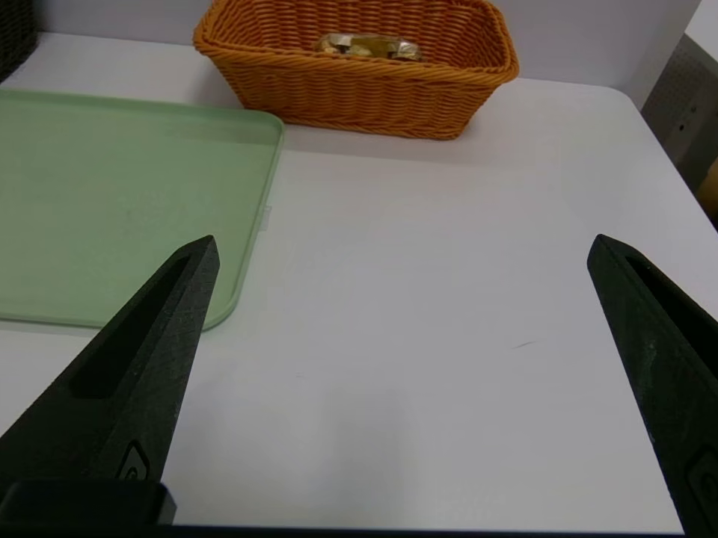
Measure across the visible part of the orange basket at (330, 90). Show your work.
Real size ≈ 26.8 cm
Edge pixels: (218, 69), (517, 69)
Apparent size = 517 - 218 = 299 px
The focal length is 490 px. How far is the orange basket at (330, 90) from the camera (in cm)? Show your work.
Distance from the camera = focal length · real size / apparent size = 490 · 26.8 / 299 = 43.9 cm
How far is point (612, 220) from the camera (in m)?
0.430
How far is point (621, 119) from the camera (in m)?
0.555
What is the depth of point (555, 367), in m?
0.322
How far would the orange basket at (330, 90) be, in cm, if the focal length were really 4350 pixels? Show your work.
Distance from the camera = focal length · real size / apparent size = 4350 · 26.8 / 299 = 389.9 cm
